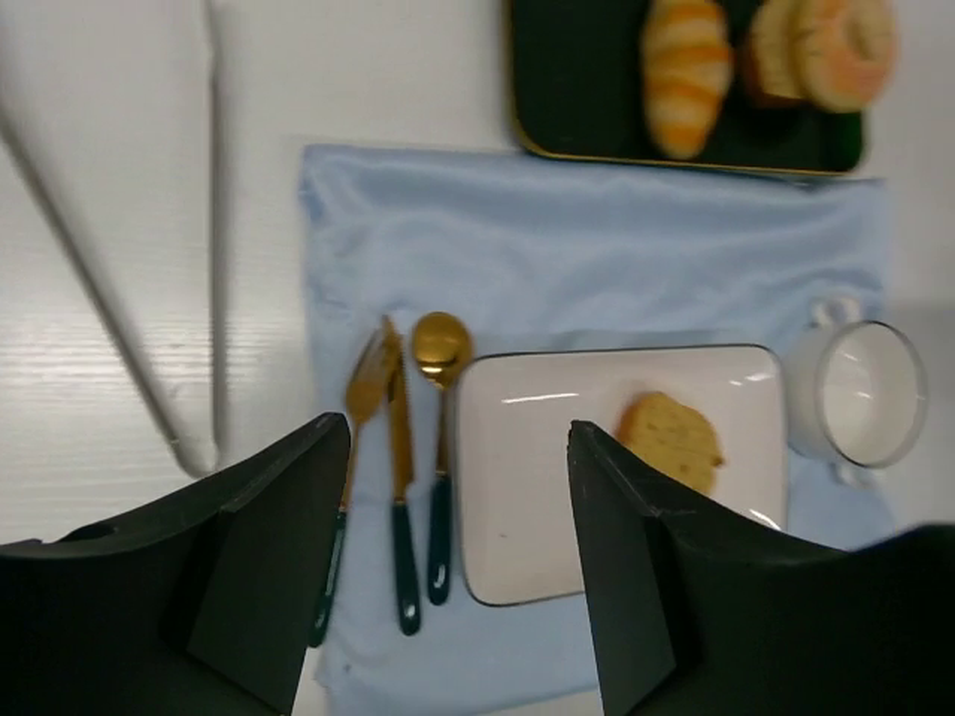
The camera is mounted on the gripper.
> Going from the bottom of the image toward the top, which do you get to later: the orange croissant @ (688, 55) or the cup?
the orange croissant
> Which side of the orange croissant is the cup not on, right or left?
left
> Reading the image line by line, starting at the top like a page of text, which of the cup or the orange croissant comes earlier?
the orange croissant
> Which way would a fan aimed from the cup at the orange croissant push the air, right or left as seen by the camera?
left
